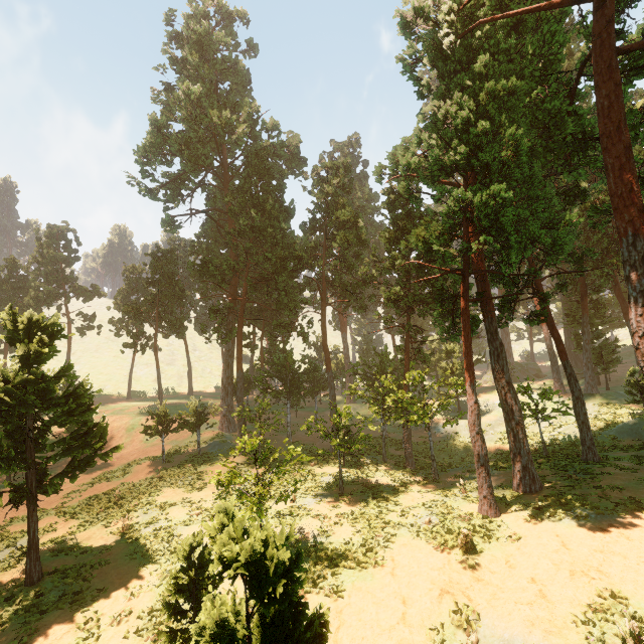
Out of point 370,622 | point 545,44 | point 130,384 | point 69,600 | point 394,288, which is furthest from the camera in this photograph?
point 130,384

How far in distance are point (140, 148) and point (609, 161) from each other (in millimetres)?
38207

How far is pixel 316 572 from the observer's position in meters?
12.7

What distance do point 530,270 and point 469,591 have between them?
55.7ft

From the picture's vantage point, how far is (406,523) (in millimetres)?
15211

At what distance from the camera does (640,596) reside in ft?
30.6

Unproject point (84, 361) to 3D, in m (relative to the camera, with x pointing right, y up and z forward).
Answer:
(-55.11, -9.20, 74.56)

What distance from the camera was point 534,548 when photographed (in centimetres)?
1205

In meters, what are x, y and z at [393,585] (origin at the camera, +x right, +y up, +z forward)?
(2.55, -9.31, 11.39)

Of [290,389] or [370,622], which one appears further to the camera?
[290,389]

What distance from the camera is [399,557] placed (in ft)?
41.9

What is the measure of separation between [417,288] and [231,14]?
4458 centimetres

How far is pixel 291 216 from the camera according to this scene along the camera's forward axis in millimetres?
33031

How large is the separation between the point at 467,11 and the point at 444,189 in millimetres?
9303

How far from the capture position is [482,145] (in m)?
14.3

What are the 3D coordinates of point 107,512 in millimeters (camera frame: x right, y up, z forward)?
(-14146, -12556, 21203)

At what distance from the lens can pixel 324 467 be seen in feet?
85.0

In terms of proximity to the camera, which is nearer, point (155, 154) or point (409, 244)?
point (409, 244)

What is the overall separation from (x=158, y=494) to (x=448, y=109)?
28.0 m

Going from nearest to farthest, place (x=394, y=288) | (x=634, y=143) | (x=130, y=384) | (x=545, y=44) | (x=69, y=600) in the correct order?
(x=69, y=600) → (x=545, y=44) → (x=634, y=143) → (x=394, y=288) → (x=130, y=384)

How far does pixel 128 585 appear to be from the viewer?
13.0m

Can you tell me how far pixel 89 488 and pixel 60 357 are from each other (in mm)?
66479

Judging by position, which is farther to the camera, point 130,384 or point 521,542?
point 130,384
